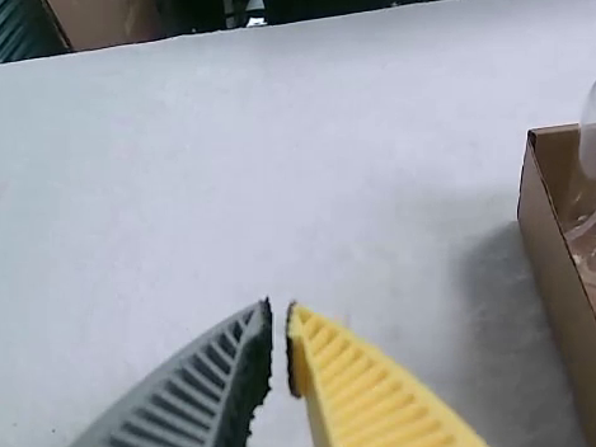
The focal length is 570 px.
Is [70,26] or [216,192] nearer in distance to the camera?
[216,192]

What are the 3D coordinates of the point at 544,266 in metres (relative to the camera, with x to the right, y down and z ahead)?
(0.101, 0.017, 0.234)

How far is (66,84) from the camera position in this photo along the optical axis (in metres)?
0.44

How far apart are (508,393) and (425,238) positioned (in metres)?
0.08

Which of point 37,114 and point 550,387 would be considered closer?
point 550,387

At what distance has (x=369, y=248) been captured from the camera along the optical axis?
0.28 m

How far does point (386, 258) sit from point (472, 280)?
40 millimetres

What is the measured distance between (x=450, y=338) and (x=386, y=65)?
214 mm

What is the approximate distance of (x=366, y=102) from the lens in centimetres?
36.1

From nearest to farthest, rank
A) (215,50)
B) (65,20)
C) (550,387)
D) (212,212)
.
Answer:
(550,387), (212,212), (215,50), (65,20)

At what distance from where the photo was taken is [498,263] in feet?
0.85

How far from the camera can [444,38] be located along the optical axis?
1.298 feet

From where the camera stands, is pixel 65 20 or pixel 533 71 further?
pixel 65 20

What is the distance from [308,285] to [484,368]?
86mm

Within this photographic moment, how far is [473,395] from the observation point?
0.22 m

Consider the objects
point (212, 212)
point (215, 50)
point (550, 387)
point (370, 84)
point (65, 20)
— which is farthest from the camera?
point (65, 20)

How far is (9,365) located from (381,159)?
0.691 feet

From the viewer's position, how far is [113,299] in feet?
0.93

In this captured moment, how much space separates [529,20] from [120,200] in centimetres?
29.9

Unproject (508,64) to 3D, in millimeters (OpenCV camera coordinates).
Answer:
(135, -102, 362)

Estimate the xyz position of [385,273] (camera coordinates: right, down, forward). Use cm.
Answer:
(4.1, 2.3, 26.5)

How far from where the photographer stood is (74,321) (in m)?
0.28

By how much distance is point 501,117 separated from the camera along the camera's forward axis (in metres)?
0.33
